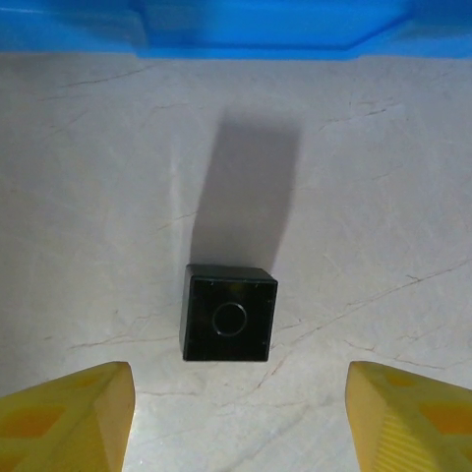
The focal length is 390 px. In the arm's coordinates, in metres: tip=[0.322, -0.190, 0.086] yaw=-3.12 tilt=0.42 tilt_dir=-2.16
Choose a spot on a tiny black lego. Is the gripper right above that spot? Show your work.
Tiny black lego: pixel (229, 315)
Spot straight below the gripper: (206, 322)
Gap right in the picture: about 0.008 m
Gap up in the picture: about 0.002 m
Picture right, in the arm's axes = (cos(yaw), sin(yaw)) = (cos(-3.12), sin(-3.12)) = (-1.000, -0.022)
Picture up, in the arm's axes = (-sin(yaw), cos(yaw)) = (0.022, -1.000)
Move = gap right * picture right + gap up * picture up = 0.008 * (-1.000, -0.022) + 0.002 * (0.022, -1.000) = (-0.008, -0.002) m
Target = tip + move = (0.322, -0.190) + (-0.008, -0.002) = (0.314, -0.192) m
Distance to move = sqrt((-0.008)^2 + (-0.002)^2) = 0.008 m
Lined up (within 0.02 m)? 0.008 < 0.02, so yes
